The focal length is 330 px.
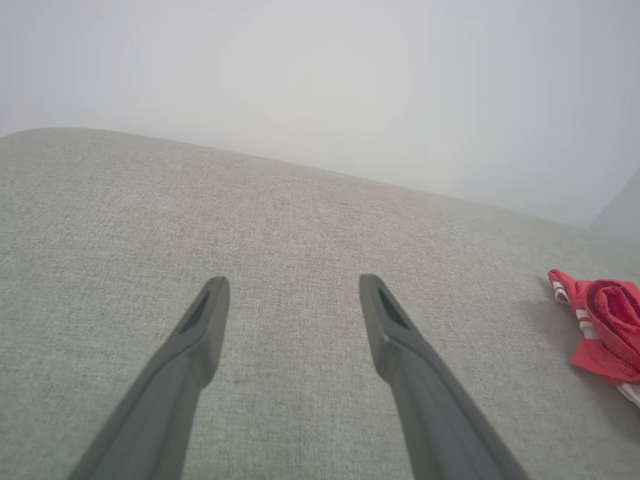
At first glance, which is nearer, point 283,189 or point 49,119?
point 283,189

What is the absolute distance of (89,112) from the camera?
54.0cm

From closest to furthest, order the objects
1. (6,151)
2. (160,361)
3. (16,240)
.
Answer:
1. (160,361)
2. (16,240)
3. (6,151)

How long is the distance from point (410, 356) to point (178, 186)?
0.283 m

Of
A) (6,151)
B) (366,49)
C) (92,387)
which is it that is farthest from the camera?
(366,49)

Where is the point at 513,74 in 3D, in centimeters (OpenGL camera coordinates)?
(31.1, 26.6, -54.5)

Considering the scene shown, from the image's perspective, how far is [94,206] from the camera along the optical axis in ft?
0.824

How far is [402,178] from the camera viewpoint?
0.639 metres

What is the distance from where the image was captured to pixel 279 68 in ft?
1.712

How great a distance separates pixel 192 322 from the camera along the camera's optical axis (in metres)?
0.083

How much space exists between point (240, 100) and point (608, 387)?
571 millimetres

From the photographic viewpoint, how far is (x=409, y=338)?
0.258 feet

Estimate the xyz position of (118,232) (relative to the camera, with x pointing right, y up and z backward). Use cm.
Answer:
(-14.9, 0.6, -23.2)

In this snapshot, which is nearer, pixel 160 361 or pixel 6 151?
pixel 160 361

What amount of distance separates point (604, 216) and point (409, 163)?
18.46 inches

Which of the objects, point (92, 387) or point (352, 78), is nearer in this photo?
point (92, 387)

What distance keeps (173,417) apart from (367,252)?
22.9 centimetres

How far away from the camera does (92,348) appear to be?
16.1cm

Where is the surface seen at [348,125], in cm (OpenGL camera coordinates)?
(4.8, 19.7, -57.8)

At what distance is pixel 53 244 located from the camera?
0.211 meters

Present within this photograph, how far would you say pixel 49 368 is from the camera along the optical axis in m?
0.148

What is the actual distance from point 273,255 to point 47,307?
0.144m

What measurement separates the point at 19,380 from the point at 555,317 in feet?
1.179
